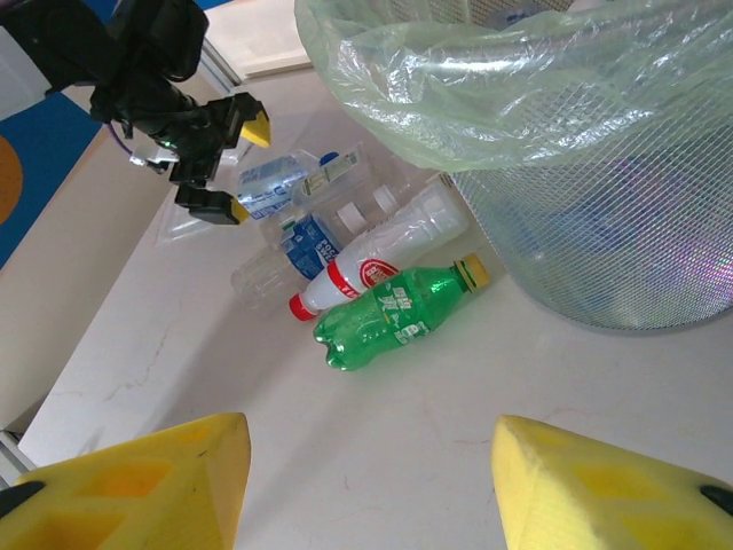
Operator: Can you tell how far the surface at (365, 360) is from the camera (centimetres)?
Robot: I'd estimate 40.7 centimeters.
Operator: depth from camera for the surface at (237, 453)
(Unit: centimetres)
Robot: About 8.7 centimeters.
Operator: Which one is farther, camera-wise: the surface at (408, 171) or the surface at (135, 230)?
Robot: The surface at (135, 230) is deeper.
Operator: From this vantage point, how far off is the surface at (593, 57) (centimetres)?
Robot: The depth is 12.3 centimeters.
